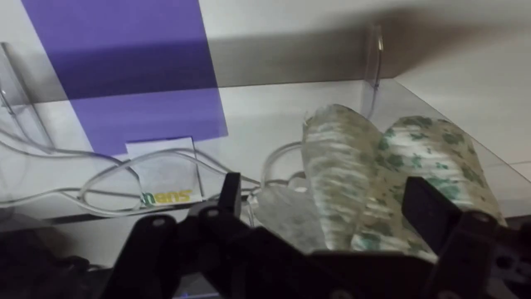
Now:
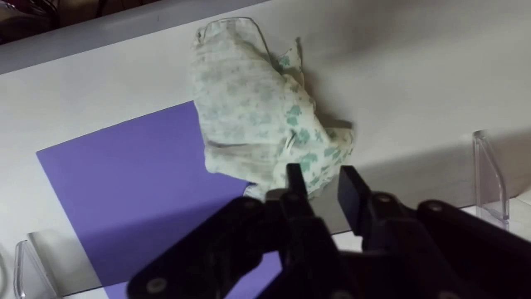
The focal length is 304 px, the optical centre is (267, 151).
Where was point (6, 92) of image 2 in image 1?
out of view
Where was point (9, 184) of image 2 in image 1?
out of view
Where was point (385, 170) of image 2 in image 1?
[302, 38]
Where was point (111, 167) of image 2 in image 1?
out of view
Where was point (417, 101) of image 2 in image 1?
out of view
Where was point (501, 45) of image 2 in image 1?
out of view
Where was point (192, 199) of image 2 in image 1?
[145, 36]
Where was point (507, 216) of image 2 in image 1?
[378, 85]
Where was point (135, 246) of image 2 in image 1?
[94, 68]
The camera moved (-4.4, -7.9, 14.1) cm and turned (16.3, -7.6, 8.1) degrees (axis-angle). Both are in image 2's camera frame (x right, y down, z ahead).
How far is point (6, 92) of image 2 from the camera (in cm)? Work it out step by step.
Same point in image 1: out of view, so can't triangulate
Estimated depth ≈ 36.9 cm
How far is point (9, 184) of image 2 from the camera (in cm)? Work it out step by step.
Same point in image 1: out of view, so can't triangulate
Estimated depth ≈ 39.4 cm
